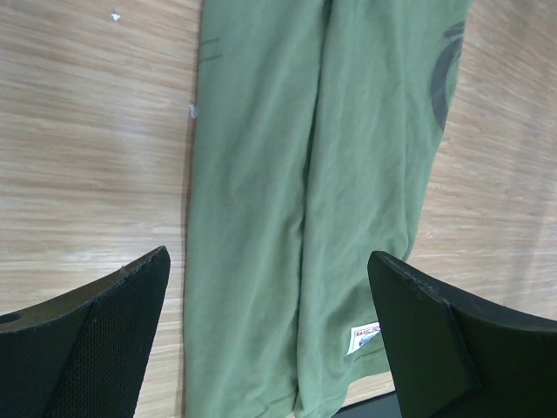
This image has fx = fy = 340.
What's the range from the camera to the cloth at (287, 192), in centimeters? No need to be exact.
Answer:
Depth: 24 centimeters.
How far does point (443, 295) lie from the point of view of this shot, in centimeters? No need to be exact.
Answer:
The depth is 9 centimeters.
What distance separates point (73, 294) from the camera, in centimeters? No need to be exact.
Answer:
About 9 centimeters.
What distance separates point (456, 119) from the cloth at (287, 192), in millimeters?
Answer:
199 millimeters or so.
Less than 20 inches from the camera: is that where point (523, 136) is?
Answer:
yes
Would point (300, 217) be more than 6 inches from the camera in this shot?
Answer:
yes
